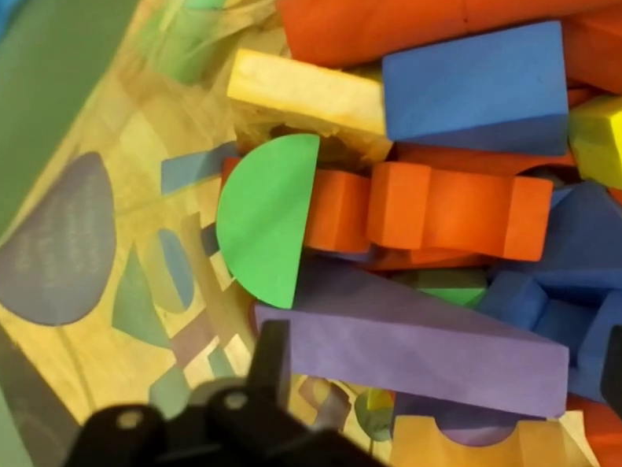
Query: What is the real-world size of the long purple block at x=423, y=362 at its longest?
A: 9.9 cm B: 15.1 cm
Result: B: 15.1 cm
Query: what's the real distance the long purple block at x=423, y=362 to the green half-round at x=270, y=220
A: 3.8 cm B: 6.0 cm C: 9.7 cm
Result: C: 9.7 cm
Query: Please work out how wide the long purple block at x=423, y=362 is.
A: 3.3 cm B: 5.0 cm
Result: B: 5.0 cm
